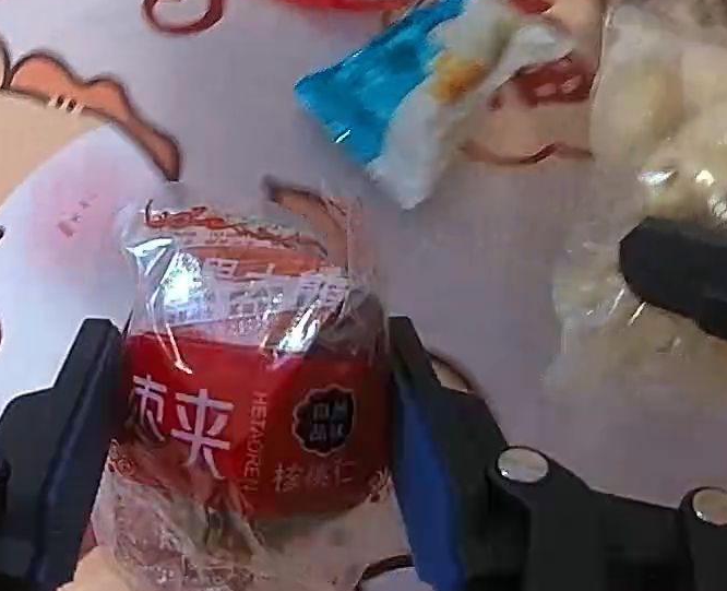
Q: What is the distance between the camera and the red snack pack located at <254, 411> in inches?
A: 3.9 in
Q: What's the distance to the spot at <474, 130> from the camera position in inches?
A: 8.0 in
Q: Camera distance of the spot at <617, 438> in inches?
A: 7.6 in
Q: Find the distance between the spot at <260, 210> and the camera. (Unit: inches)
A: 7.7 in
